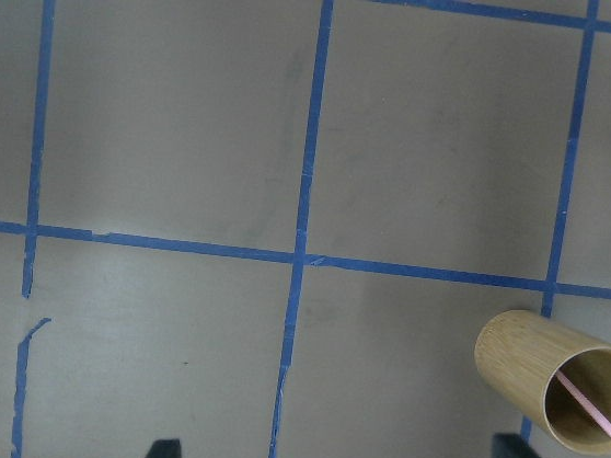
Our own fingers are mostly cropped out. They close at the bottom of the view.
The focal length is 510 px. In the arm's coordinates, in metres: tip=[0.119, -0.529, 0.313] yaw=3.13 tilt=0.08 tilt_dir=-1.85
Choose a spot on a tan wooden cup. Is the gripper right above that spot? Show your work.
Tan wooden cup: pixel (523, 347)
Spot straight below the gripper: (303, 312)
Offset right in the picture ~ 0.172 m
Offset up in the picture ~ -0.022 m
Picture right, in the arm's axes = (cos(yaw), sin(yaw)) = (cos(3.13), sin(3.13)) = (-1.000, 0.012)
Picture up, in the arm's axes = (-sin(yaw), cos(yaw)) = (-0.012, -1.000)
Move = offset right * picture right + offset up * picture up = 0.172 * (-1.000, 0.012) + (-0.022) * (-0.012, -1.000) = (-0.172, 0.024) m
New position = tip + move = (0.119, -0.529) + (-0.172, 0.024) = (-0.053, -0.505) m
Distance to move = sqrt((-0.172)**2 + 0.024**2) = 0.174 m
Lined up (within 0.02 m)? 0.174 >= 0.02, so no
